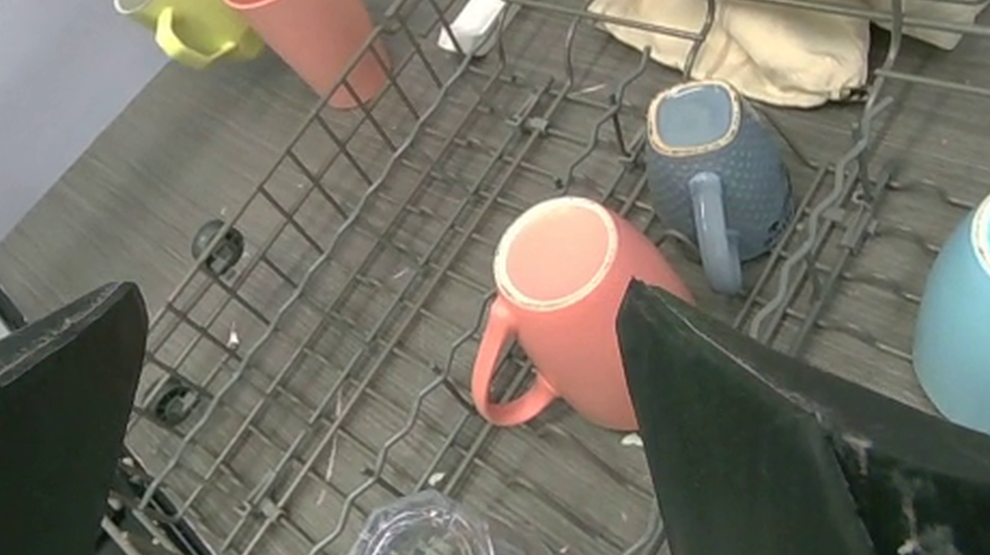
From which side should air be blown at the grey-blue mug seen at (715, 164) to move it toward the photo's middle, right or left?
right
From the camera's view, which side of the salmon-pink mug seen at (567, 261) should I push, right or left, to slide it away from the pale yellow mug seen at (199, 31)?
left
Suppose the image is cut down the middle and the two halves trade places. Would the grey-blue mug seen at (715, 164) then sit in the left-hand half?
yes
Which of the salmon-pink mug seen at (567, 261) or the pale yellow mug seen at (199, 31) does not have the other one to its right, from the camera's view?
the salmon-pink mug
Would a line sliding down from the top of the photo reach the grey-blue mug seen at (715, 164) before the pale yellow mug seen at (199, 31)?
no
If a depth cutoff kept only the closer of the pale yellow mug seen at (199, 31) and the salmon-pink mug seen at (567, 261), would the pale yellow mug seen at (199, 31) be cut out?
yes
